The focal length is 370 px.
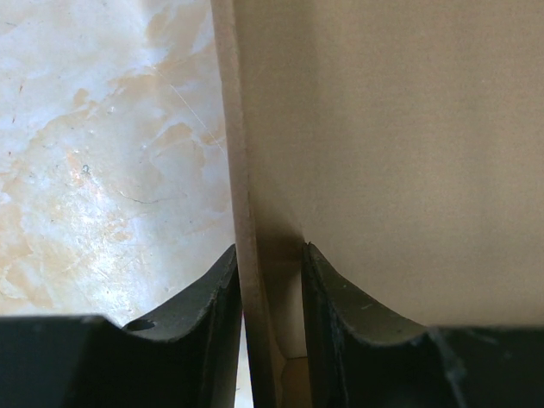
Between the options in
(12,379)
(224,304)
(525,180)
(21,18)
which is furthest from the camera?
(525,180)

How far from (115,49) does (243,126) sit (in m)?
0.05

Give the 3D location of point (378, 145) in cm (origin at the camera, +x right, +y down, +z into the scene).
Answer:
(4.1, -2.3, 14.5)

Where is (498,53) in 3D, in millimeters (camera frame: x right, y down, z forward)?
(86, -57, 140)

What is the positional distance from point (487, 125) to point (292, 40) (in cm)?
8.3

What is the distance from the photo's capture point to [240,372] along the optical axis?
167 millimetres

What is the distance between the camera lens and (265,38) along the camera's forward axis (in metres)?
0.13

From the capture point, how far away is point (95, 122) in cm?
13.9

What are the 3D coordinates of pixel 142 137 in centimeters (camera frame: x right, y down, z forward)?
(-4.9, -2.5, 14.1)

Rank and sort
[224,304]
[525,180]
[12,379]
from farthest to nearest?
[525,180], [224,304], [12,379]

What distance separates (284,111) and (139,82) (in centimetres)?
5.5

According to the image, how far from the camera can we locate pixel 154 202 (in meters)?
0.15

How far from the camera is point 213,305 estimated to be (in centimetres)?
8.5

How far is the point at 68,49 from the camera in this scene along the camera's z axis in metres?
0.13

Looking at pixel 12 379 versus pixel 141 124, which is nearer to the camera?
pixel 12 379

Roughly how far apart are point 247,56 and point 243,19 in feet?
0.04

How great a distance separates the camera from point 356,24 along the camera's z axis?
0.14 metres

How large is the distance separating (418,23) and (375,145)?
0.152 ft

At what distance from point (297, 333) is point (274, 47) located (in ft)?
0.38

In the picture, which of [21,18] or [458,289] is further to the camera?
[458,289]

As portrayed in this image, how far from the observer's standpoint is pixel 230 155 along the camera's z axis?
14.1cm

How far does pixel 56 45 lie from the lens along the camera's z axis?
0.434 ft
